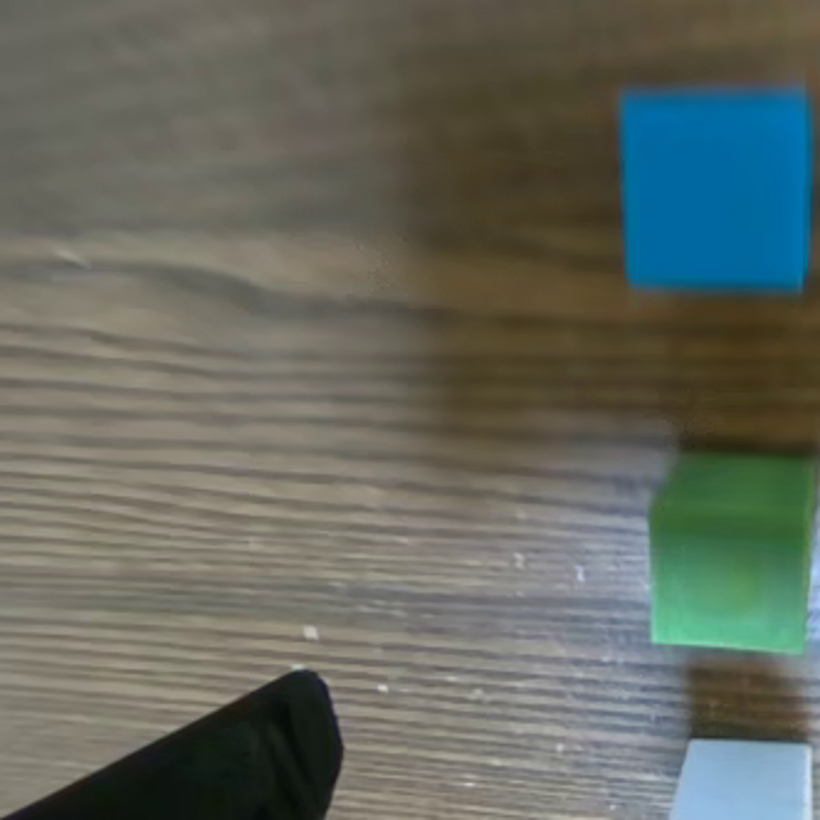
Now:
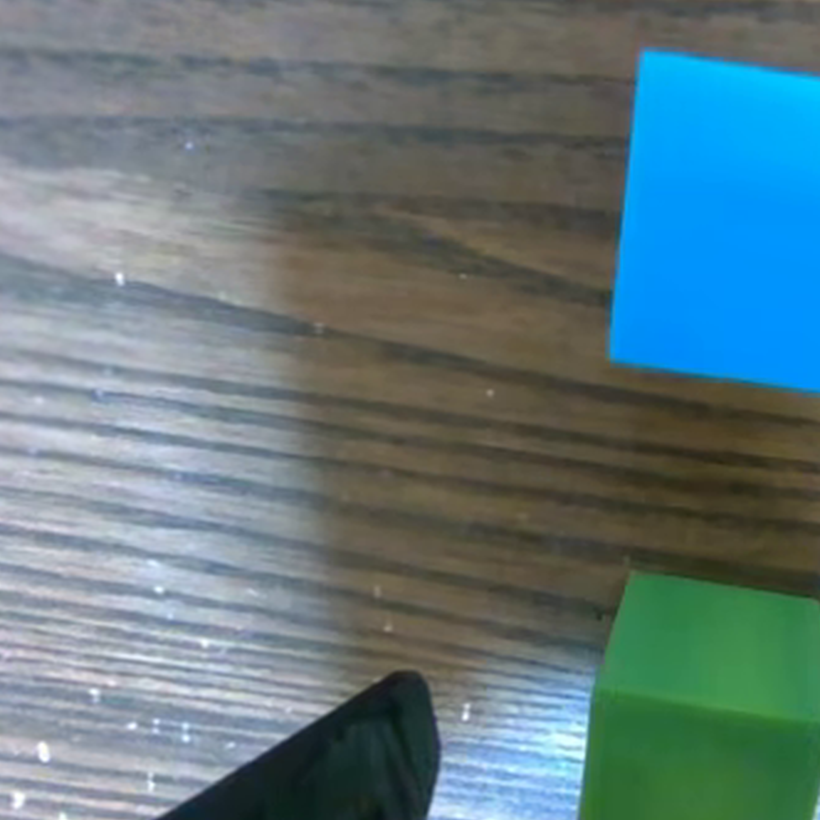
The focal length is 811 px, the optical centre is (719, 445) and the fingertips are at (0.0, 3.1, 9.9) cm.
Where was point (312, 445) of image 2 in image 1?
[464, 391]
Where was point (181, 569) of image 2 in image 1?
[386, 489]
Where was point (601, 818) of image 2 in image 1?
[665, 596]
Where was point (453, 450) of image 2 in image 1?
[553, 381]
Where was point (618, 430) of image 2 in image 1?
[659, 354]
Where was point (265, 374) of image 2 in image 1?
[432, 346]
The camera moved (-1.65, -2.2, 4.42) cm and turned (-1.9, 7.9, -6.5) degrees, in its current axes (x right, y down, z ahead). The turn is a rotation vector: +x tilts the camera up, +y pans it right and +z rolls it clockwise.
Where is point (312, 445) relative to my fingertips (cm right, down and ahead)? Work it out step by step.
Same point in image 1: (464, 391)
Lens distortion: small
Corrected for the turn = (464, 391) rotated by (1.9, -7.9, 6.5) degrees = (344, 323)
Shift in y = 323 - 445 = -122 px
Pixels from centre = 323 - 445 = -122 px
Depth = (focal length · move down - pixels from centre · move ahead) / shift = (811 · (-2.2) - (-122) · 4.42) / (-122) = (-1784.2 - (-539.24)) / (-122) = -1244.96 / (-122) = 10.2 cm
Right of the camera = (x - centre x) · depth / focal length = (312 - 719) · 10.2 / 811 = -5.1 cm
Down from the camera = (y - centre y) · depth / focal length = (445 - 445) · 10.2 / 811 = 0.0 cm
Offset = (right, down, depth) - fingertips = (-5.1, 0.0, 10.2) - (0.0, 3.1, 9.9) = (-5.1, -3.1, 0.3) cm
Between the fingers? no
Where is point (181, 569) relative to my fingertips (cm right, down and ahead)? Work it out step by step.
Same point in image 1: (386, 489)
Lens distortion: small
Corrected for the turn = (386, 489) rotated by (1.9, -7.9, 6.5) degrees = (245, 417)
Shift in y = 417 - 569 = -152 px
Pixels from centre = 417 - 445 = -28 px
Depth = (focal length · move down - pixels from centre · move ahead) / shift = (811 · (-2.2) - (-28) · 4.42) / (-152) = (-1784.2 - (-123.76)) / (-152) = -1660.44 / (-152) = 10.9 cm
Right of the camera = (x - centre x) · depth / focal length = (181 - 719) · 10.9 / 811 = -7.2 cm
Down from the camera = (y - centre y) · depth / focal length = (569 - 445) · 10.9 / 811 = 1.7 cm
Offset = (right, down, depth) - fingertips = (-7.2, 1.7, 10.9) - (0.0, 3.1, 9.9) = (-7.2, -1.4, 1.0) cm
Between the fingers? no
